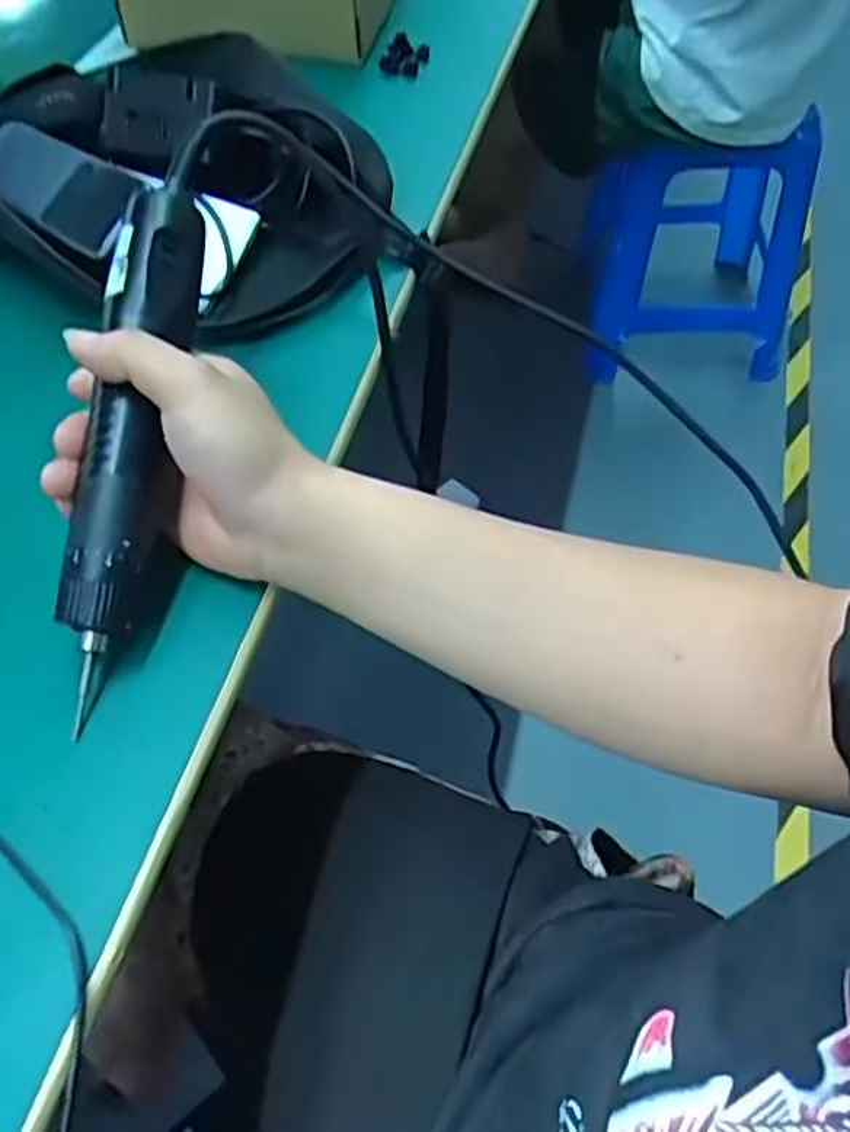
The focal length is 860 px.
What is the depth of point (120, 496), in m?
0.362
